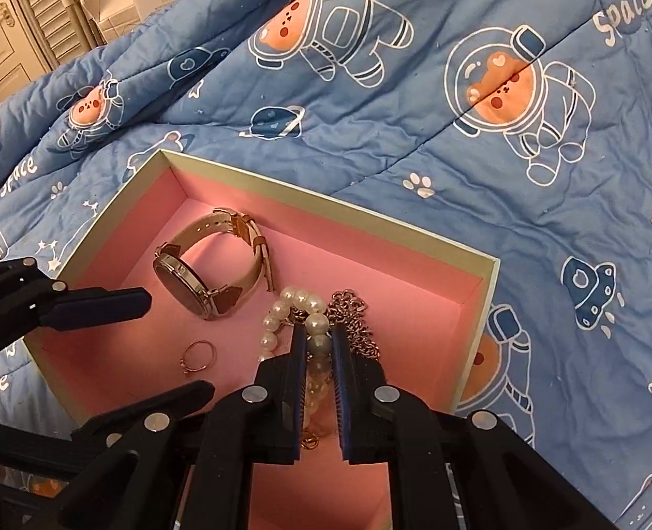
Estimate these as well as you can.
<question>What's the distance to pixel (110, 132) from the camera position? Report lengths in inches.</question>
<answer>Estimated at 9.1 inches.</answer>
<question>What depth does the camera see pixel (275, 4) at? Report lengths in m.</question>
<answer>That's 0.197 metres.</answer>
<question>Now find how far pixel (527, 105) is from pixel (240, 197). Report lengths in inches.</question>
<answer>It comes to 7.1 inches.</answer>
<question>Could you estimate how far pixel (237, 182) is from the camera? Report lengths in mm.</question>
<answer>About 162 millimetres.</answer>
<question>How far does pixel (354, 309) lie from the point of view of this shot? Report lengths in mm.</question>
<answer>I'd estimate 158 millimetres.</answer>
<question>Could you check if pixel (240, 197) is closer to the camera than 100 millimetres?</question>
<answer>no</answer>
